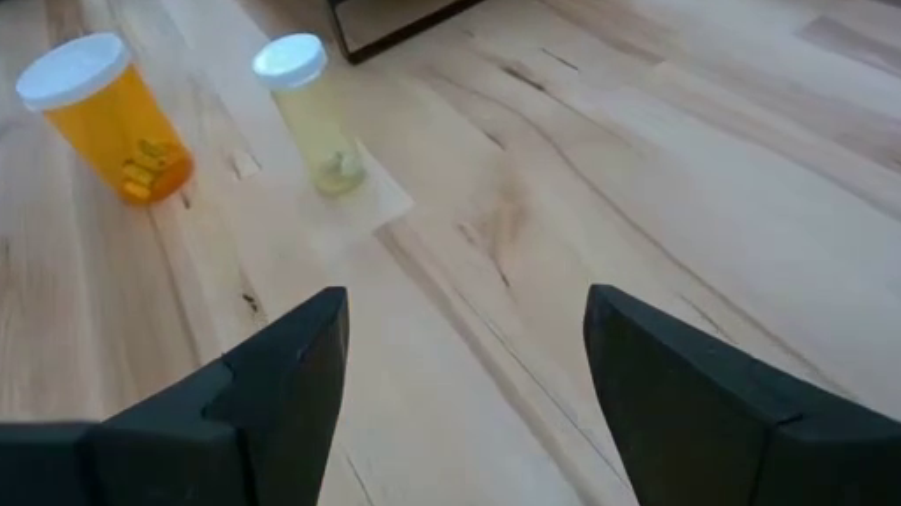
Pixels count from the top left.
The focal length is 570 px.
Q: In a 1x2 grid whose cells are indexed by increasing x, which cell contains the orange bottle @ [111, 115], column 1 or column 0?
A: Column 0.
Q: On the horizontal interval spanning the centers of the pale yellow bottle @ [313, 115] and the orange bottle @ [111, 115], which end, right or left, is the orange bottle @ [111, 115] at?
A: Left.
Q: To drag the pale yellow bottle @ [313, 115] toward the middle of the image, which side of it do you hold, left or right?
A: Right.
